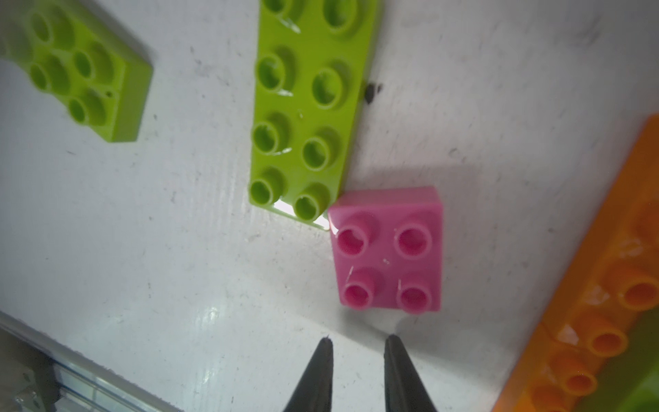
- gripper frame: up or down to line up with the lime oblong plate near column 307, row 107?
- Up.
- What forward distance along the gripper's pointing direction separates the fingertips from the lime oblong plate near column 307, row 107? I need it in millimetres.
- 14 mm.
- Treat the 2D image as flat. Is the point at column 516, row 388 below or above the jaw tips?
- Below.
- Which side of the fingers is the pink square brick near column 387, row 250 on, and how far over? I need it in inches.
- 0.5 in right.
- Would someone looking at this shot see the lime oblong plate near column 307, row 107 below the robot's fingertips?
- No.
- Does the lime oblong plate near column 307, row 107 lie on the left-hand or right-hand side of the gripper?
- Left.
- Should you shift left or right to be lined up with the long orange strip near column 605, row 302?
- Right.
